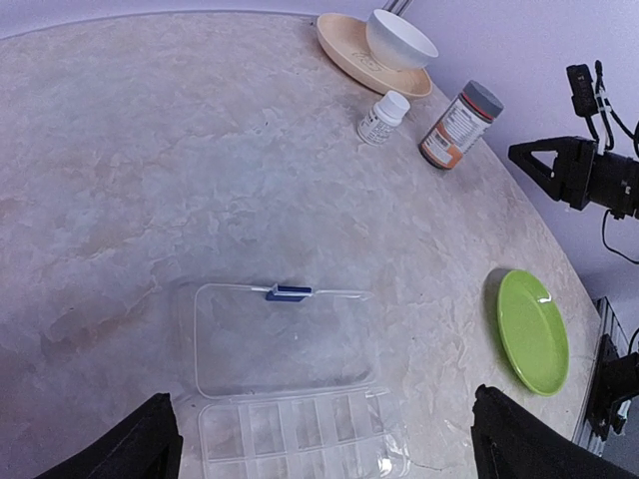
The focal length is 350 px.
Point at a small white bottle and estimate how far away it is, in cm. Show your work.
Location: (384, 117)
Opposite edges: (371, 107), (394, 128)
Size in the image = √((394 - 371)² + (128 - 107)²) = 31 px
Real size ≈ 3.2 cm
Depth = focal length × real size / size in the image = 350 × 3.2 / 31 = 36.1 cm
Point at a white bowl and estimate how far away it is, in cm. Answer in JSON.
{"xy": [400, 47], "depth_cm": 43.5}
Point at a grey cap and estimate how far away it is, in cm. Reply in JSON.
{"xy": [475, 92], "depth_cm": 35.0}
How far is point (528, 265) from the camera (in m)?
0.423
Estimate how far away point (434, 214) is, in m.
0.367
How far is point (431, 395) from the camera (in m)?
0.252
